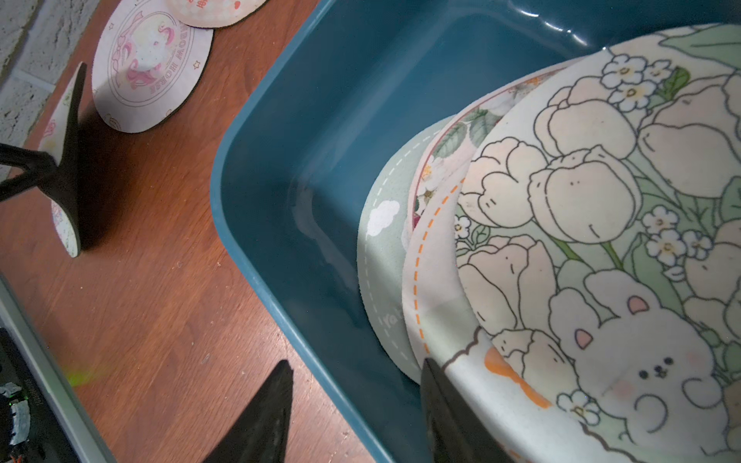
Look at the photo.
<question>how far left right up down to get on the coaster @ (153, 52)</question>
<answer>Move 21.4 cm to the left and 12.0 cm up to align with the coaster @ (153, 52).</answer>
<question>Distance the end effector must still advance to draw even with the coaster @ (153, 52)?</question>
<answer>24.9 cm in the pointing direction.</answer>
